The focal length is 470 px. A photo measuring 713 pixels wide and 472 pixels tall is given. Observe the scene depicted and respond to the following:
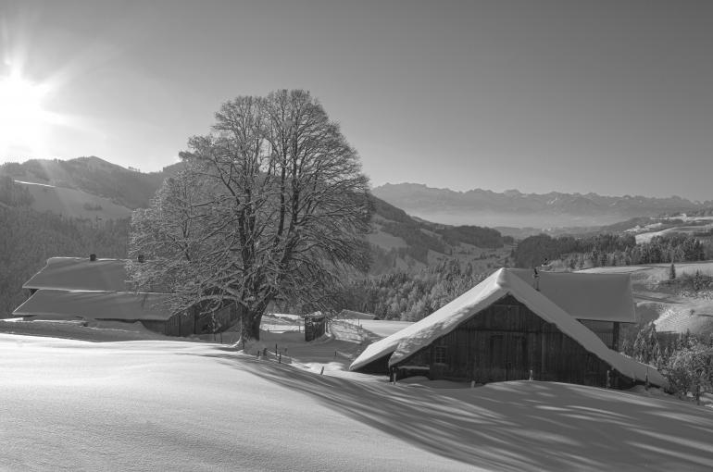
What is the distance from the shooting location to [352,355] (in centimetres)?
2859

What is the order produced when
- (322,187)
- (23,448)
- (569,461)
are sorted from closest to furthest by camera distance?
(23,448) → (569,461) → (322,187)

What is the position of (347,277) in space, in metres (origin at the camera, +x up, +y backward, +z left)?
(-2.30, -26.27, 0.49)

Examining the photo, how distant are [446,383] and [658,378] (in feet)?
30.5

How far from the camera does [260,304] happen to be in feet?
84.2

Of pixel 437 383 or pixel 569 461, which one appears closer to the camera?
pixel 569 461

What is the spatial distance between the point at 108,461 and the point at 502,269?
68.5ft

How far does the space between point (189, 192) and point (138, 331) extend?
31.7 feet

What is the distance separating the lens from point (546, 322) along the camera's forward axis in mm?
20875

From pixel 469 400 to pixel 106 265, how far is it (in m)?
37.6

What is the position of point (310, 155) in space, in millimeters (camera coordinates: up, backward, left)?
(4141, -24078, 2343)

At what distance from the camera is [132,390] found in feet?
22.4

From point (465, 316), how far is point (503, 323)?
202 centimetres

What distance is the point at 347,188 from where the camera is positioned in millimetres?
24422

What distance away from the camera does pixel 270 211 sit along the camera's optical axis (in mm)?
24172

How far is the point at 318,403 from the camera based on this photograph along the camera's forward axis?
8.67 metres

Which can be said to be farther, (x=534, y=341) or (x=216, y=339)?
(x=216, y=339)

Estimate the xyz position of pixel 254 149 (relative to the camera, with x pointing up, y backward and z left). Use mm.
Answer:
(4396, -23922, 5196)

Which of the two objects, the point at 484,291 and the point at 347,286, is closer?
the point at 484,291

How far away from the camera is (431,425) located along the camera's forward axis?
872 cm

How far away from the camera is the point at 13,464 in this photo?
11.3 feet

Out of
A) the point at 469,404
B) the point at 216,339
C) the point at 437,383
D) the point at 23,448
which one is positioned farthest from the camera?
the point at 216,339

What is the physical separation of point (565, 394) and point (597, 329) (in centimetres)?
2777
